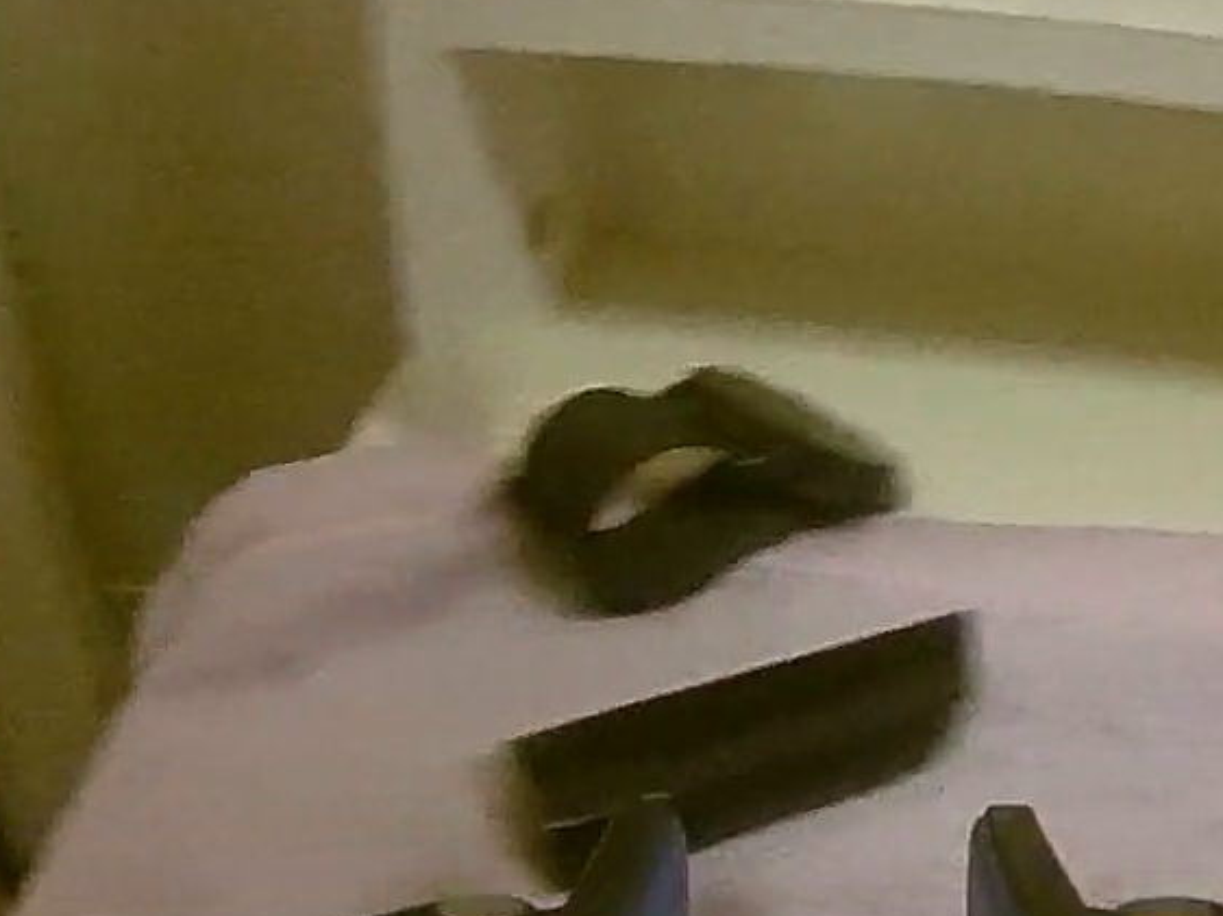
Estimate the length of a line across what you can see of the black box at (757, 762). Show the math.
Real size ~ 2.2 cm
Opposite edges: (733, 675), (774, 821)
Size in pixels = sqrt((774 - 733)**2 + (821 - 675)**2) = 152 px
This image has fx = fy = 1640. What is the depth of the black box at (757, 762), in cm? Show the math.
Depth = focal length * real size / size in pixels = 1640 * 2.2 / 152 = 23.7 cm
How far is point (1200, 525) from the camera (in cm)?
30.5
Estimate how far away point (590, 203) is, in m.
0.37
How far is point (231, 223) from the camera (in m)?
0.40
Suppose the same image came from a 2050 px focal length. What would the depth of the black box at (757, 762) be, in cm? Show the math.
Depth = focal length * real size / size in pixels = 2050 * 2.2 / 152 = 29.7 cm
